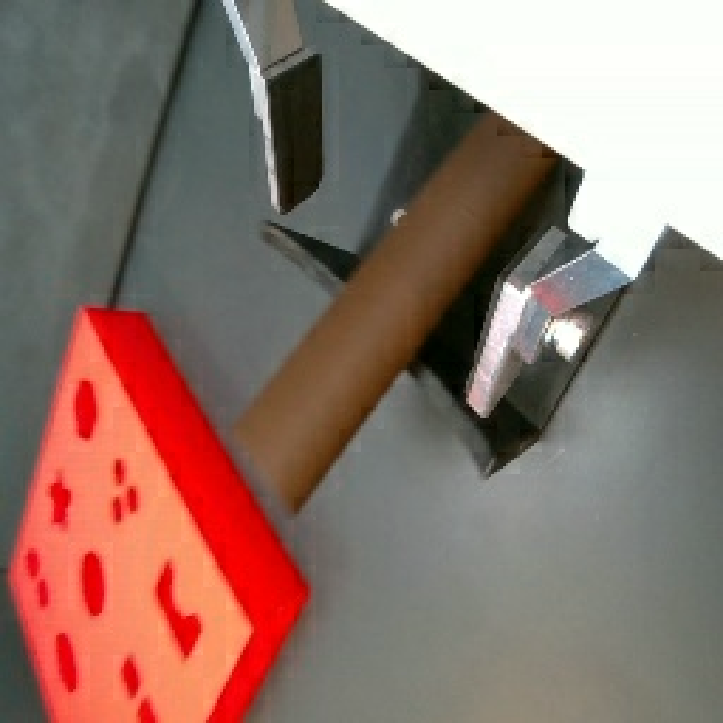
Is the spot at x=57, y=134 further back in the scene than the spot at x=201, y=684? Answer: yes
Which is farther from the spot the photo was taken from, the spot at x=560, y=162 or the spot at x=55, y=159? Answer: spot at x=55, y=159
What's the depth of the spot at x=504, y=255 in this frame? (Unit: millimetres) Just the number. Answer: 199
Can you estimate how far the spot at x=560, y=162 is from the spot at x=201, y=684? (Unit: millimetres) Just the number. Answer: 274
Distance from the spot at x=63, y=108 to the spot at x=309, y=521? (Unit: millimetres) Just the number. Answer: 299
